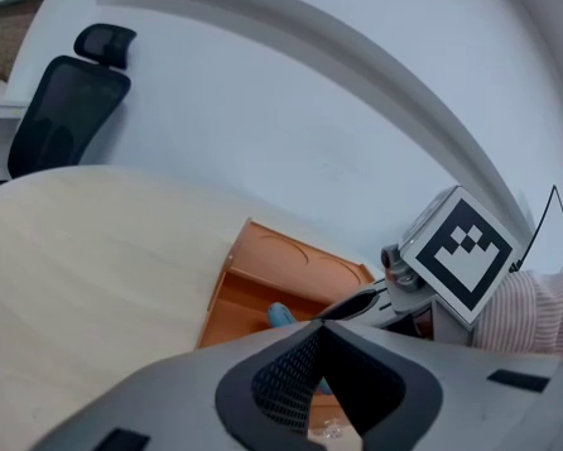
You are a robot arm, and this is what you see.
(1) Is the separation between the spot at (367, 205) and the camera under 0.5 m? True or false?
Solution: false
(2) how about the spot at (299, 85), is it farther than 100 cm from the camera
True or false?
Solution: false
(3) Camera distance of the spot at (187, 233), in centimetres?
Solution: around 37.7 cm
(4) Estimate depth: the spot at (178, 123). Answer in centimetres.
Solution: around 70.3 cm
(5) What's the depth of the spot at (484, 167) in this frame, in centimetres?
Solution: around 64.5 cm
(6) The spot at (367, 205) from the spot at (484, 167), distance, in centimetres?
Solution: around 73.9 cm
